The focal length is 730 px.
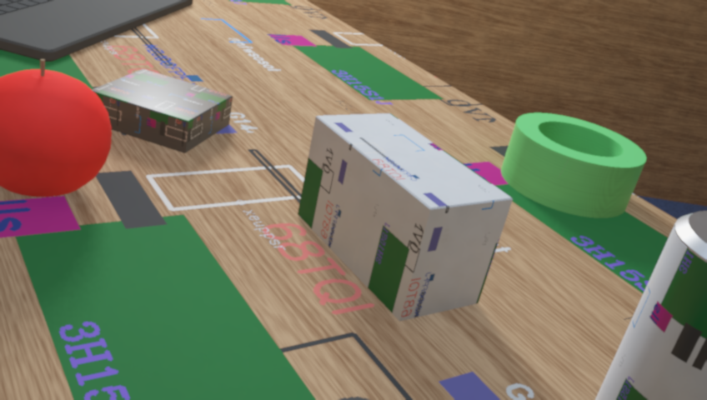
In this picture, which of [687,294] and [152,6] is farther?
[152,6]

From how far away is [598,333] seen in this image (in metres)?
0.455

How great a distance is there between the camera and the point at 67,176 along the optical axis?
1.451 feet

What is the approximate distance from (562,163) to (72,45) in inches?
18.80

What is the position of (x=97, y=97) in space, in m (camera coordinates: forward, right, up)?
(0.464, -0.164, 0.065)

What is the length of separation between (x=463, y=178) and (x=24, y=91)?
0.871 feet

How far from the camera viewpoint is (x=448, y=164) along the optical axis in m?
0.450

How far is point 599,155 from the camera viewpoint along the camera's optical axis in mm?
671

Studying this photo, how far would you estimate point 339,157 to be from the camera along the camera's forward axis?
1.512 feet

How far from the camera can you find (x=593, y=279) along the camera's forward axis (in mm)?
516

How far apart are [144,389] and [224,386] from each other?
0.037 metres

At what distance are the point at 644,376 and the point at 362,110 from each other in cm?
45.9

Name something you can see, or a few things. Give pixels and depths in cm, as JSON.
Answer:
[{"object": "box", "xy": [164, 109], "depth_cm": 56.5}]

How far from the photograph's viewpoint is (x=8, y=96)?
1.396ft

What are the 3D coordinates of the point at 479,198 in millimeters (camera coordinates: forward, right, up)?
(414, 72, 1)

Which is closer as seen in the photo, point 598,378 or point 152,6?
point 598,378

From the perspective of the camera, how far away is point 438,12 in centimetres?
285.7

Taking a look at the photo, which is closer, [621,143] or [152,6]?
[621,143]
